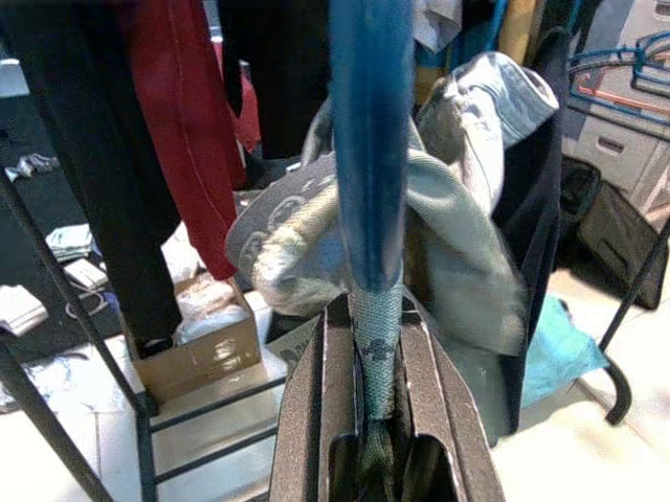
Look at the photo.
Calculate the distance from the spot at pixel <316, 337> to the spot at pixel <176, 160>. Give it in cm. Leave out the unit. 42.1
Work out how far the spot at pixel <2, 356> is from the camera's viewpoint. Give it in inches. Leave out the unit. 14.7
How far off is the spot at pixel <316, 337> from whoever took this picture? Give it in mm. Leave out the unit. 81
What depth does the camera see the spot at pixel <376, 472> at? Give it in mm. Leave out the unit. 75
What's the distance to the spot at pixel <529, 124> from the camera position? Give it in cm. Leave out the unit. 38.2
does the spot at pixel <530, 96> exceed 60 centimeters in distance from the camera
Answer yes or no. no
